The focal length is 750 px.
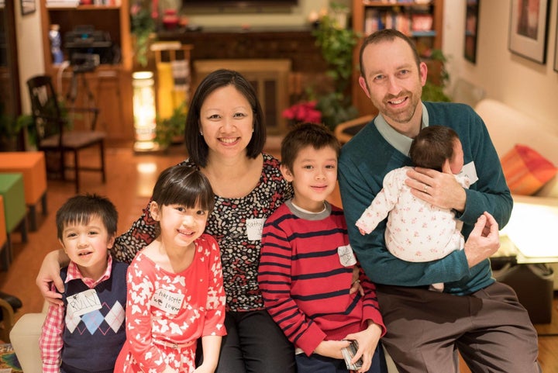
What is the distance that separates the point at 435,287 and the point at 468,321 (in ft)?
0.47

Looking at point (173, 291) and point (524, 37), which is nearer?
point (173, 291)

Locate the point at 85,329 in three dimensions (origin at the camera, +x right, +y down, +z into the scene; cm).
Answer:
(-59, 44, 229)

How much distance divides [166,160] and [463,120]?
5.42m

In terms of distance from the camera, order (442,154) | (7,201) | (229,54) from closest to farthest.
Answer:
(442,154) → (7,201) → (229,54)

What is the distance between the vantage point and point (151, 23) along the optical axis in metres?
7.73

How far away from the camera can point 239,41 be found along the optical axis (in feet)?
26.3

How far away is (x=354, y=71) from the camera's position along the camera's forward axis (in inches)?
306

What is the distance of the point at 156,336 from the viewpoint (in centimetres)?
226

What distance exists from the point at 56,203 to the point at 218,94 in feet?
13.4

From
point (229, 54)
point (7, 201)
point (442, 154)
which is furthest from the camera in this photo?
point (229, 54)

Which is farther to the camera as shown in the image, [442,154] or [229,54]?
[229,54]

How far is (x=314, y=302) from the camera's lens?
7.84 feet

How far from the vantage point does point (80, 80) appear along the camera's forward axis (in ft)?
24.9

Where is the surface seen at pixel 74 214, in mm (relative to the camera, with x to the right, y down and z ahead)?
(-625, 85, 2295)

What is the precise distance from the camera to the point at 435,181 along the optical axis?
2221 millimetres

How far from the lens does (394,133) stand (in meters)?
2.42

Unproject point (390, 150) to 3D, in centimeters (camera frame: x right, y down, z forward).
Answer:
(36, -11, 241)

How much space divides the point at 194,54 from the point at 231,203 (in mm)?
5807

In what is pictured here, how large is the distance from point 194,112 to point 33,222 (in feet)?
11.2

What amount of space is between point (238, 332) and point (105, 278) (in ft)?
1.55

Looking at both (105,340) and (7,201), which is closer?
(105,340)

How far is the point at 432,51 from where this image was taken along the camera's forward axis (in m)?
7.36
